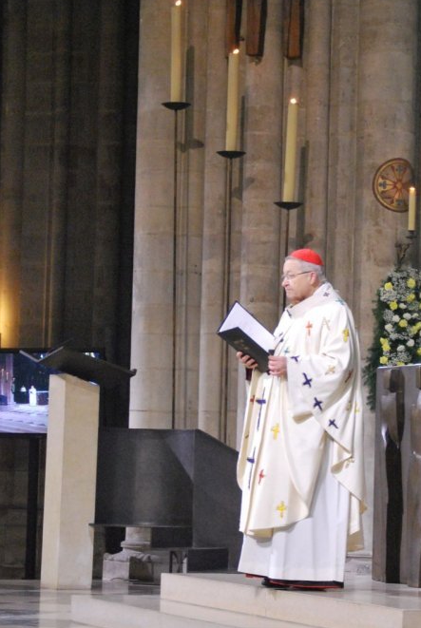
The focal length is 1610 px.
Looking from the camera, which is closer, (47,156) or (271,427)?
(271,427)

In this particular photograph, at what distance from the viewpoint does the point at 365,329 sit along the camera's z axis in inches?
497

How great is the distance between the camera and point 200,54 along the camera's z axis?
13.6 metres

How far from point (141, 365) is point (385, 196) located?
8.08 ft

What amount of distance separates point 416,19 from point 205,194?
2242 millimetres

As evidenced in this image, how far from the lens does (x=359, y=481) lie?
750 cm

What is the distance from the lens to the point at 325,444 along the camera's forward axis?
7.56 meters

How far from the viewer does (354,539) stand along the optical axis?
24.9 ft

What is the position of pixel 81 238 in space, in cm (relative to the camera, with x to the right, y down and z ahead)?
(-157, -91, 1961)

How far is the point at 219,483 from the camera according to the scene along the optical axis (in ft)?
37.3

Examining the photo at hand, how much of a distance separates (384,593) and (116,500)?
165 inches

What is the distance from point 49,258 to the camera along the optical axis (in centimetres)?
1930

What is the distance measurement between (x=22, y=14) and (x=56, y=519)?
34.6 feet

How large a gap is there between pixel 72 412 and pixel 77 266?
8533mm

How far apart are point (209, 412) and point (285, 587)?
18.4ft

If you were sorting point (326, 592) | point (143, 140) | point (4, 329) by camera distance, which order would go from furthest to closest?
point (4, 329), point (143, 140), point (326, 592)

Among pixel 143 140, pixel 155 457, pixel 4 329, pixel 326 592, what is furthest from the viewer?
pixel 4 329

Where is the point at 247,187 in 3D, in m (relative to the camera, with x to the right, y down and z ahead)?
(0.30, -1.03, 13.11)

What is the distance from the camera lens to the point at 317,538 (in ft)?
24.6

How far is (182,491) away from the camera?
37.3ft

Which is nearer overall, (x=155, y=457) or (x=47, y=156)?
(x=155, y=457)

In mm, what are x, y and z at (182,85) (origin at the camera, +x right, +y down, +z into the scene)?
(-220, -1834, 12890)
